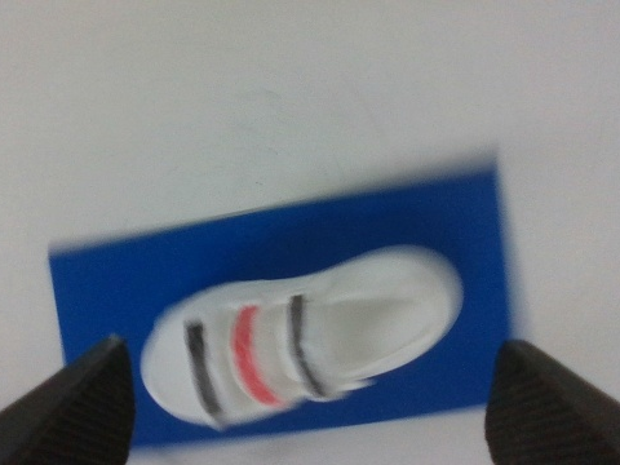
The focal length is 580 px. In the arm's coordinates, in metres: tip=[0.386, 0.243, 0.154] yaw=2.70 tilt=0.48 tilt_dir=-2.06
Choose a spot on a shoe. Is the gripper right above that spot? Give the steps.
Shoe: at (302, 337)
Where the gripper would land: (285, 354)
Error right in the picture ≈ 0.006 m
Error up in the picture ≈ 0.006 m
Picture right, in the arm's axes = (cos(yaw), sin(yaw)) = (cos(2.70), sin(2.70)) = (-0.904, 0.427)
Picture up, in the arm's axes = (-sin(yaw), cos(yaw)) = (-0.427, -0.904)
Move = error right × picture right + error up × picture up = 0.006 × (-0.904, 0.427) + 0.006 × (-0.427, -0.904) = (-0.008, -0.003) m
New position = tip + move = (0.386, 0.243) + (-0.008, -0.003) = (0.378, 0.240) m
Length of the move = √((-0.008)² + (-0.003)²) = 0.009 m
Lined up (within 0.02 m)? 0.009 < 0.02, so yes
